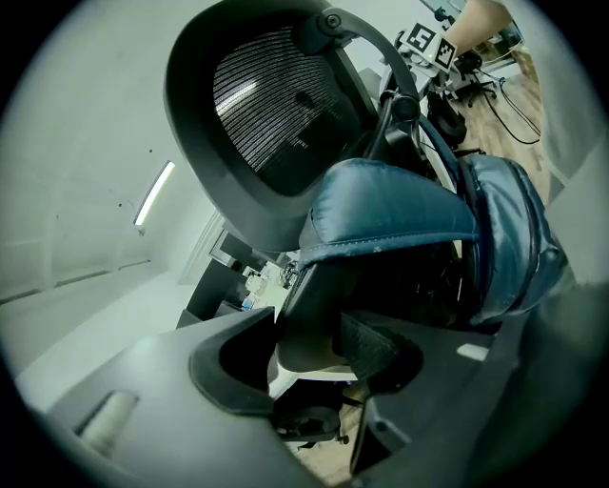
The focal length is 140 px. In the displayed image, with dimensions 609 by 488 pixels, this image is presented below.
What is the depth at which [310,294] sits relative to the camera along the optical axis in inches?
3.74

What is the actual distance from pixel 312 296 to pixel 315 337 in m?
0.03

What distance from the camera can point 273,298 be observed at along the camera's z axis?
626mm

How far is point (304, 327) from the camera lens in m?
0.10

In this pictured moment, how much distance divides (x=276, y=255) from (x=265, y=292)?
17.1 cm

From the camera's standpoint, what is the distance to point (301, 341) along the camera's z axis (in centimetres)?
9.6

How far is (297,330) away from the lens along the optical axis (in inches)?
3.75

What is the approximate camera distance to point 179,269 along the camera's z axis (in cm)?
258.7

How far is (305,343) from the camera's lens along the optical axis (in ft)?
0.32

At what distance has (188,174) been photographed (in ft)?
7.64

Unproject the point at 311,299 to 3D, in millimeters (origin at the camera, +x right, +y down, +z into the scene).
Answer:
(4, 40, 95)

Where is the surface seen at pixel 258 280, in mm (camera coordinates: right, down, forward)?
(-209, 170, 601)

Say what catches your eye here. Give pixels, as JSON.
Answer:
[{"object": "backrest", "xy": [277, 114]}]
